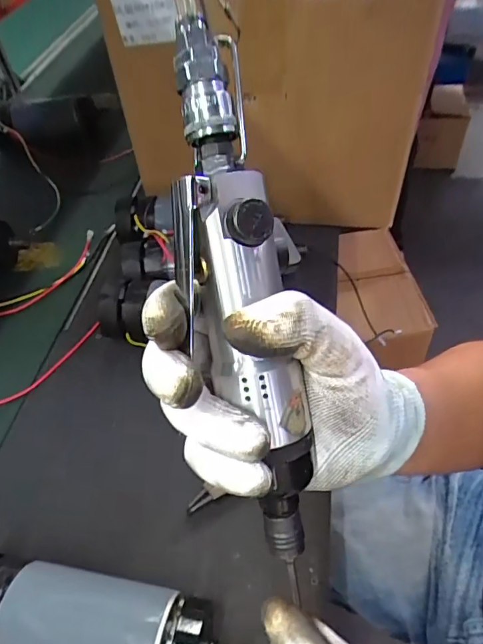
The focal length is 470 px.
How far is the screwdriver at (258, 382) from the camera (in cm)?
20.2
